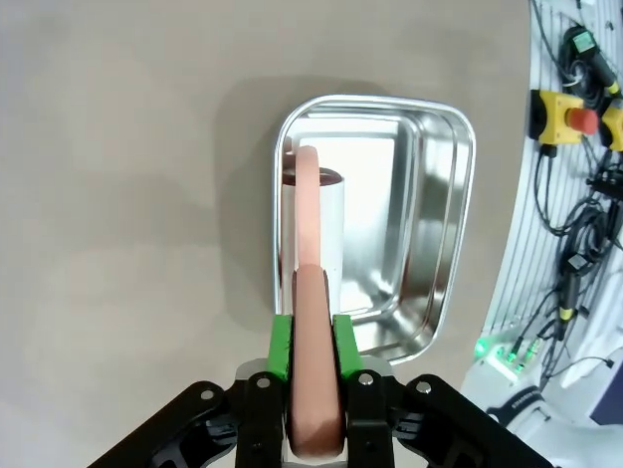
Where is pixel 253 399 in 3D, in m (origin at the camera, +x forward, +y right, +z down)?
(0.097, -0.017, 0.048)

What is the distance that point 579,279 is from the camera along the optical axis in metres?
0.574

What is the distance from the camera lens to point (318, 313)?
0.137 metres

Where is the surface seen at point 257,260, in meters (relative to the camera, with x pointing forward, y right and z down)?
(0.251, -0.038, 0.018)

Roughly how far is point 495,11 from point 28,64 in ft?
1.139

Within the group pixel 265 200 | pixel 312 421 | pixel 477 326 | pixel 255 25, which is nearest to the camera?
pixel 312 421

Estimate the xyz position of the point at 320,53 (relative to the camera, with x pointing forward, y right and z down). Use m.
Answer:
(0.213, 0.006, -0.116)

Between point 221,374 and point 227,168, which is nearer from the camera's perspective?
point 227,168

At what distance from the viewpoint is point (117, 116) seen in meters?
0.188

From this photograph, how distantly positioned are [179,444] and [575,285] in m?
0.758

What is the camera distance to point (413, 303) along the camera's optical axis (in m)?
0.281

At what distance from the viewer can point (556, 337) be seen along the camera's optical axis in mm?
682

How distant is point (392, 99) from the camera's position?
0.590ft

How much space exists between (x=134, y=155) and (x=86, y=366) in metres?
0.174

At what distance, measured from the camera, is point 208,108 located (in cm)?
20.5

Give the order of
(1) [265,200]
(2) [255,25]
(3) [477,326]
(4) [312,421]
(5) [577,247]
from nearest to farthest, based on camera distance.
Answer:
(4) [312,421] → (2) [255,25] → (1) [265,200] → (3) [477,326] → (5) [577,247]

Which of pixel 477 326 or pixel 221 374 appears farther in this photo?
pixel 477 326

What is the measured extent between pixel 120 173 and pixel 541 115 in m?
0.536

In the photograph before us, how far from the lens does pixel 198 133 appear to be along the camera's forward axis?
0.685 feet

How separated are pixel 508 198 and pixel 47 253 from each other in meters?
0.384

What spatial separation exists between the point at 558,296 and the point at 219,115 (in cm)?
75.9

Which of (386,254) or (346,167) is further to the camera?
(386,254)

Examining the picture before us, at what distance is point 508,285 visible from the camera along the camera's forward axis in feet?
1.882
